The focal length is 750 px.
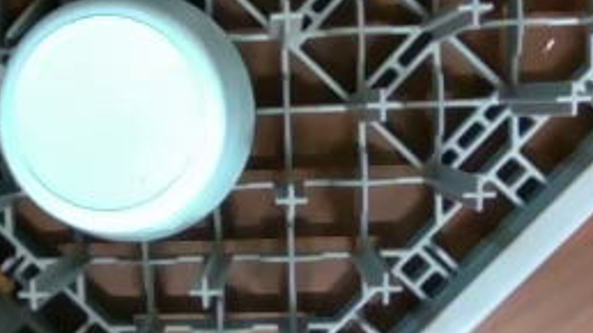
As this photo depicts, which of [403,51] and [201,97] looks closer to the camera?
[201,97]

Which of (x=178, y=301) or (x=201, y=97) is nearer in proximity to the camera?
(x=201, y=97)

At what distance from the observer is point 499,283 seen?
38.1 centimetres

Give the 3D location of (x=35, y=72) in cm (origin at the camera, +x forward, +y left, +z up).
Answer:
(30.1, 10.9, 3.9)

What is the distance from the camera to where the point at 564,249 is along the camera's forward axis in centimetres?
41.1

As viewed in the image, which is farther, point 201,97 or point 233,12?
point 233,12

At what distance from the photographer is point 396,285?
39.5 cm

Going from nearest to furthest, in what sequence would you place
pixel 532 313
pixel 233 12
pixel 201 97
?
pixel 201 97, pixel 233 12, pixel 532 313

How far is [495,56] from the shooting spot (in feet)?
1.281

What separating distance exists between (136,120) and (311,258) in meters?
0.134

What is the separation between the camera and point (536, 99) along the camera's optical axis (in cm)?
37.7

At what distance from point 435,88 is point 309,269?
113 mm

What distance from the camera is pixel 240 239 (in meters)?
0.399

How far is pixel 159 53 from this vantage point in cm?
30.2

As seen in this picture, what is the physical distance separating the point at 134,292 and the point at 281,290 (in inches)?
3.14

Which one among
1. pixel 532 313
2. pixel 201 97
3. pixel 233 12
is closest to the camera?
pixel 201 97

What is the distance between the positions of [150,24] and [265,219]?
0.449ft

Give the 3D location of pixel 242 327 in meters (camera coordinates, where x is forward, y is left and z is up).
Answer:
(0.390, 0.029, -0.085)

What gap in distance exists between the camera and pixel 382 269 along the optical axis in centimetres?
37.8

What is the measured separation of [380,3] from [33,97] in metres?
0.181

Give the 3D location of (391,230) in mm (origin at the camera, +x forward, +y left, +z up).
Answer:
(399, -48, -34)

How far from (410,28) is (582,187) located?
0.113 metres

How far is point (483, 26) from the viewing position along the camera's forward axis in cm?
38.8
